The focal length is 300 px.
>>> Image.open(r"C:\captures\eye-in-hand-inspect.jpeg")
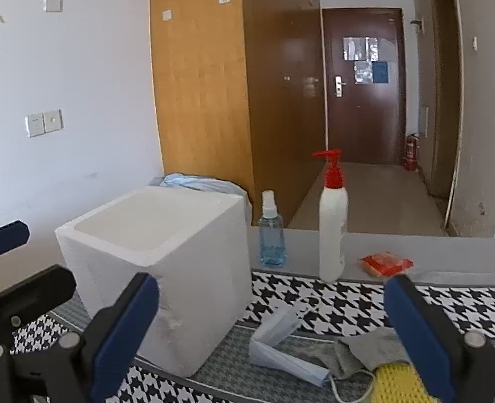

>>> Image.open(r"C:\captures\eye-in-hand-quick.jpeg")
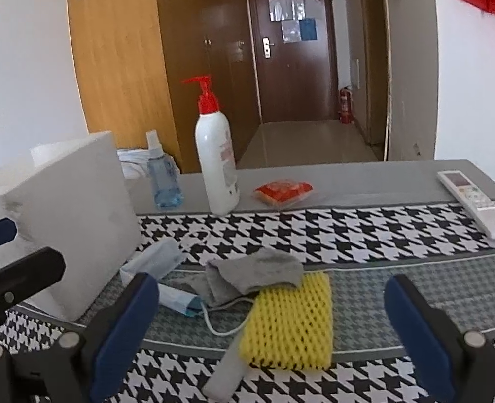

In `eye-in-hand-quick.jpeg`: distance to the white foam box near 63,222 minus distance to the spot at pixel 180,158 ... -130.7 cm
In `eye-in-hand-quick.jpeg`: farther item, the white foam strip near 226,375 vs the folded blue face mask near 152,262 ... the folded blue face mask
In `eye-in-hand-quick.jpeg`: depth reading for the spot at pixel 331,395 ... 18.5 cm
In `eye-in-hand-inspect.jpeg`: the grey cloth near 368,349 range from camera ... 27.2 cm
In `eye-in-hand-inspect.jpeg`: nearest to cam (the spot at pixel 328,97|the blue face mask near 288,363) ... the blue face mask near 288,363
